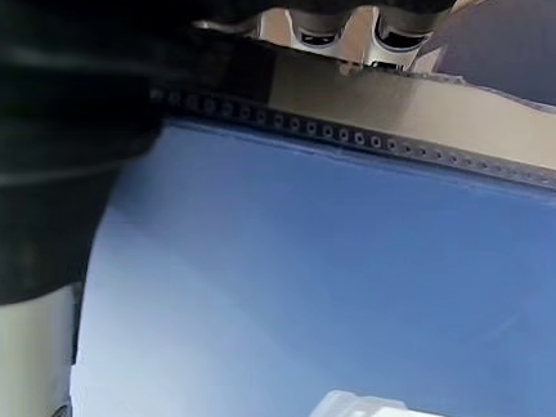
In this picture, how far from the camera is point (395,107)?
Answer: about 9.3 cm
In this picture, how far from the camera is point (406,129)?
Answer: about 9.0 cm
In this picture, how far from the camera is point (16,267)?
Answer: about 6.2 cm
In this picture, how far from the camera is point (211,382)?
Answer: about 13.8 cm
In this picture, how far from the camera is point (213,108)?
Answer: about 7.7 cm
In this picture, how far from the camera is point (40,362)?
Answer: about 7.5 cm
